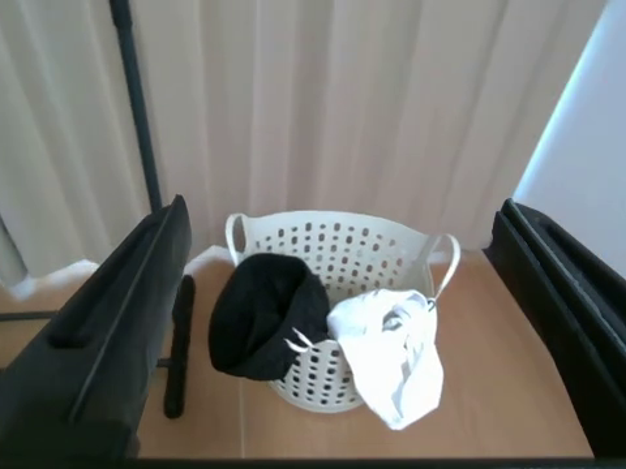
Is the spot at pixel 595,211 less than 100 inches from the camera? yep
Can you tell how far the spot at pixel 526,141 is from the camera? 46.4 inches
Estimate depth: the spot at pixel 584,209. 41.1 inches
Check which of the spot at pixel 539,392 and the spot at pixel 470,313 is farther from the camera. the spot at pixel 470,313
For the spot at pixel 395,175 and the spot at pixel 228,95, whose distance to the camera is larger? the spot at pixel 395,175
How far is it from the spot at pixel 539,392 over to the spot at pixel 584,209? 18.7 inches
